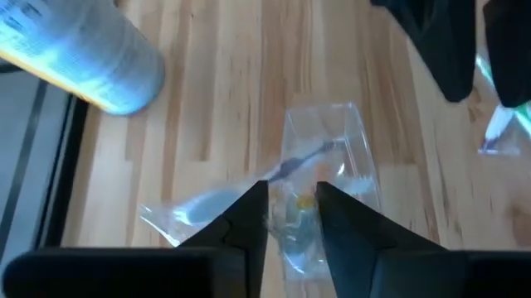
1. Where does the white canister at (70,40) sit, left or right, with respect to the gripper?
left
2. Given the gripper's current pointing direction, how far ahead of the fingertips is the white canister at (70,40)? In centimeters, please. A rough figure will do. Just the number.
15
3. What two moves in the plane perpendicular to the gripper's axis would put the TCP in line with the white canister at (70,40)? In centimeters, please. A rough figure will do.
18 left / 7 up
